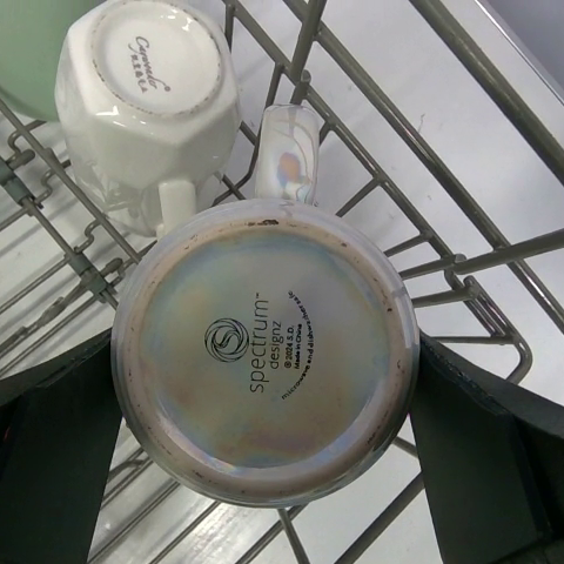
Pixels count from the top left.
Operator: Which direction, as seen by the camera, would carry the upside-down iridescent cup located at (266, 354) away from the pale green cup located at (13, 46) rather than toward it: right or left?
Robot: Right.
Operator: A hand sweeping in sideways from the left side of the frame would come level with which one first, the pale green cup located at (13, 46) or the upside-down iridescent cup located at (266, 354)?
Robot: The pale green cup.
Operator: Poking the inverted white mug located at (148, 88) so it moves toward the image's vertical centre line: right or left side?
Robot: Left.
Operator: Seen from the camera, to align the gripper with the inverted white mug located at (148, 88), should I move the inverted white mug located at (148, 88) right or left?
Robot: Right.
